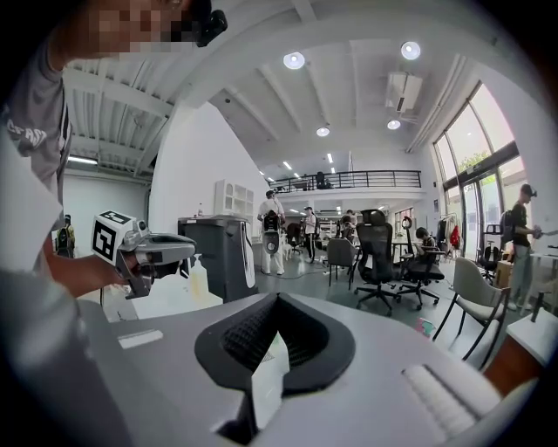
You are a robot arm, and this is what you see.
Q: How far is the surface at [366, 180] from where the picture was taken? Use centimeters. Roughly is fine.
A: Roughly 506 centimeters.
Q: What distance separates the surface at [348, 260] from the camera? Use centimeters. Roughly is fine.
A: Approximately 179 centimeters.
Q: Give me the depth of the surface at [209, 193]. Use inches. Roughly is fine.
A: It's roughly 94 inches from the lens.
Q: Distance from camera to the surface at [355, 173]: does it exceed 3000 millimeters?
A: yes
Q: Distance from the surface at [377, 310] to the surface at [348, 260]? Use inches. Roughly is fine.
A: About 31 inches apart.
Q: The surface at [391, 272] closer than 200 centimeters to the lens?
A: yes
